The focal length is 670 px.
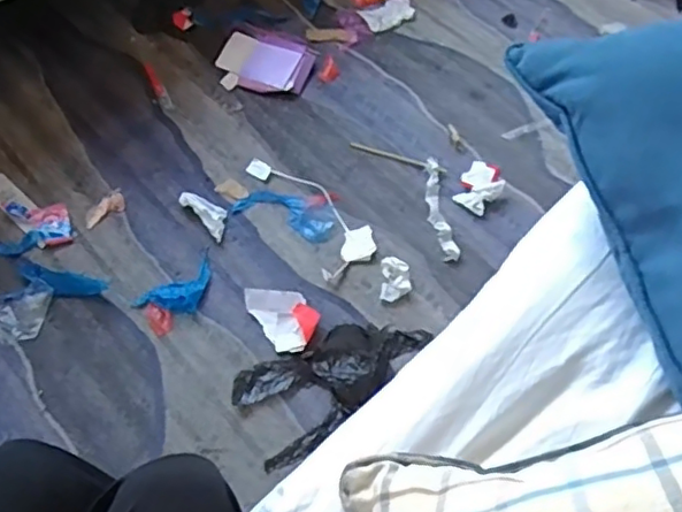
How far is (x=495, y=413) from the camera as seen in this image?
0.541 meters

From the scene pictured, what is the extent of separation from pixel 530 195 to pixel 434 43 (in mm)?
374

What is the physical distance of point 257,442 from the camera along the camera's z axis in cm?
99.1

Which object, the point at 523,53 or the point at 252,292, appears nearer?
the point at 523,53

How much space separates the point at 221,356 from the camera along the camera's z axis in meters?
1.053

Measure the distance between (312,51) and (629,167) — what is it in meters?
0.876

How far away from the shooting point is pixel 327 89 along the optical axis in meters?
1.304

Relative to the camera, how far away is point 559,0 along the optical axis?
1.452 metres

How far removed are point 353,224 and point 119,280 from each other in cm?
41.3

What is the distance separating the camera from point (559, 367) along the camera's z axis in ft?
1.848

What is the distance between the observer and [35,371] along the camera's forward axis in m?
0.999

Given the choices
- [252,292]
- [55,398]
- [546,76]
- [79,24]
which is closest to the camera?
[546,76]

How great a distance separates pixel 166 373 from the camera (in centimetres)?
103.0

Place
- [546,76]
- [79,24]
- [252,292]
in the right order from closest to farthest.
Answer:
[546,76] < [252,292] < [79,24]

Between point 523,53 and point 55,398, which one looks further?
point 55,398

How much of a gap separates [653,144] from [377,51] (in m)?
0.865

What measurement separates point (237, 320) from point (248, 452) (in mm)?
217

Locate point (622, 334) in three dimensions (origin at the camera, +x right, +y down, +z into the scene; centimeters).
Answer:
(23.2, 6.6, 58.7)

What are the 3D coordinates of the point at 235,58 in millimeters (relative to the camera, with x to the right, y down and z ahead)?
(-210, -389, 1317)

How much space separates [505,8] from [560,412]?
1102 millimetres

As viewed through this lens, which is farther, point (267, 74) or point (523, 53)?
point (267, 74)

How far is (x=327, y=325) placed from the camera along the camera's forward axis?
1097 millimetres

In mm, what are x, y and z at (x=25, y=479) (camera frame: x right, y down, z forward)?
(-251, 178, 505)
